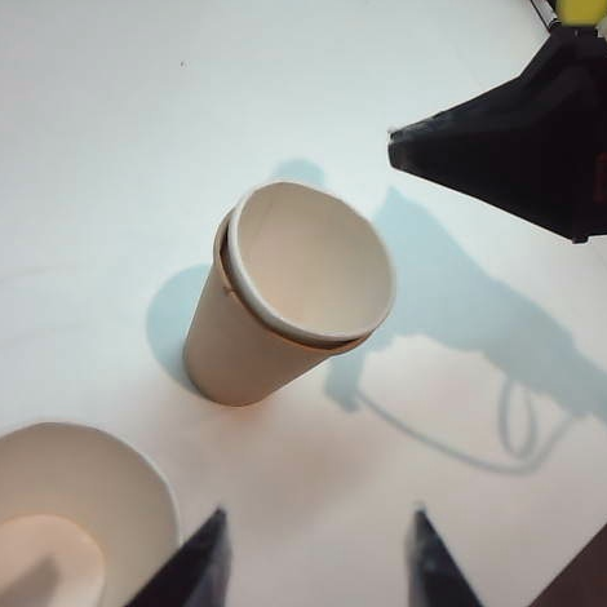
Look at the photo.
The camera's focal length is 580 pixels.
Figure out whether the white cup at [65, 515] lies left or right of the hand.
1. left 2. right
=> 1
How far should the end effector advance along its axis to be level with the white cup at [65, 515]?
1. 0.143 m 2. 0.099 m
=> 2
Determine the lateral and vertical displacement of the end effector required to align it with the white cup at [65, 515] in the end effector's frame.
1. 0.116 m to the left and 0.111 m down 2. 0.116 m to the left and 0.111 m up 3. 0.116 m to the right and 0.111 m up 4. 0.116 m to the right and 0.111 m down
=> 1
